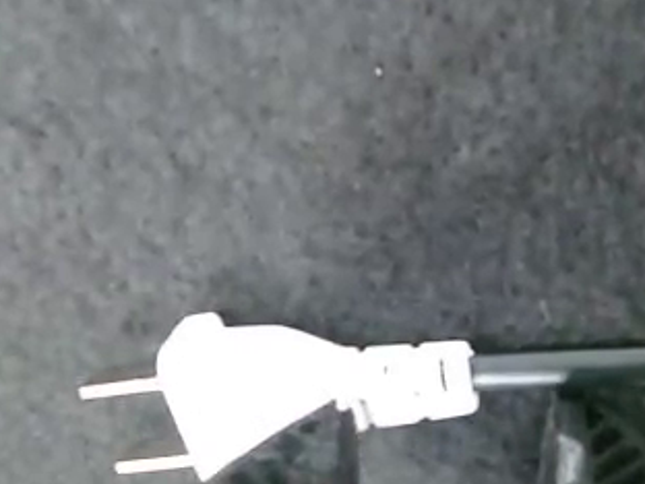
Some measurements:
**Depth reading at the white two-prong plug at x=267, y=394?
(a) 8.3 cm
(b) 4.4 cm
(c) 2.4 cm
(d) 15.5 cm**
(d) 15.5 cm

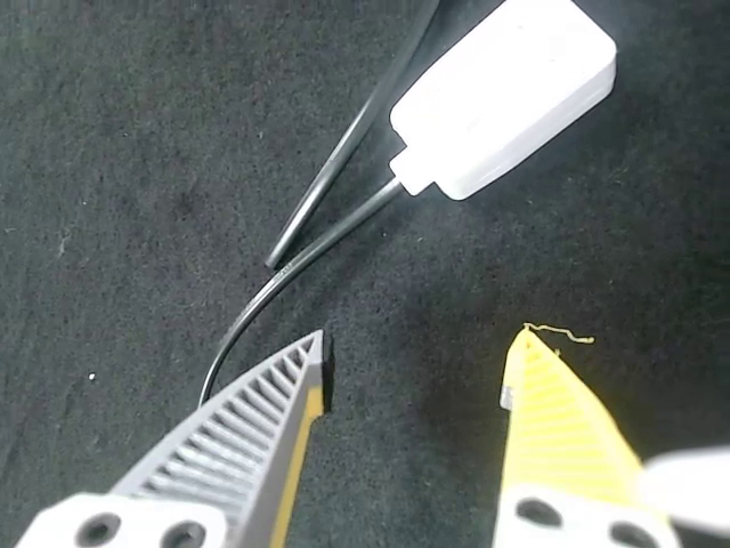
**Depth reading at point x=475, y=224?
(a) 9.1 cm
(b) 14.0 cm**
(b) 14.0 cm

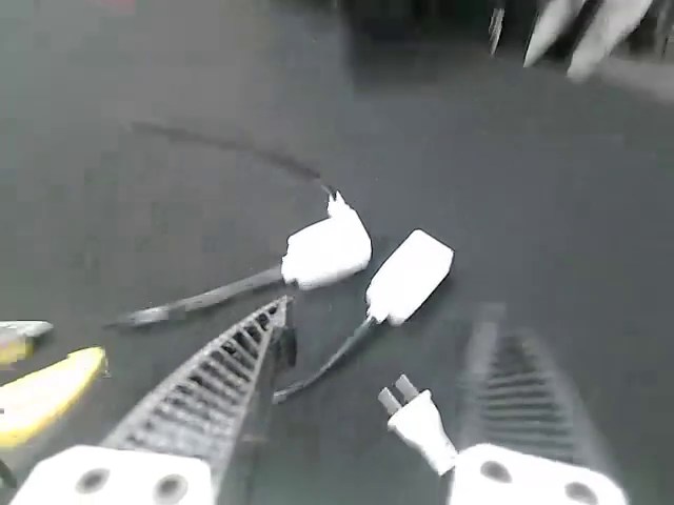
**Depth reading at the sockets at x=328, y=254?
(a) 32.2 cm
(b) 51.2 cm**
(a) 32.2 cm

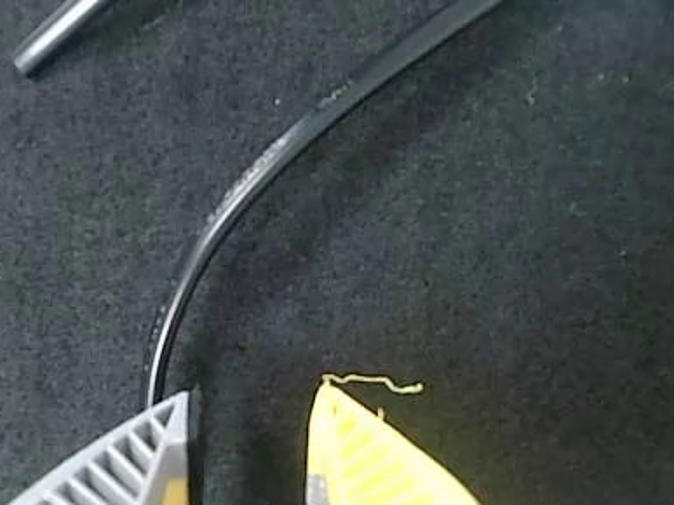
**Depth reading at point x=436, y=413?
(a) 27.5 cm
(b) 12.8 cm
(c) 58.9 cm**
(b) 12.8 cm

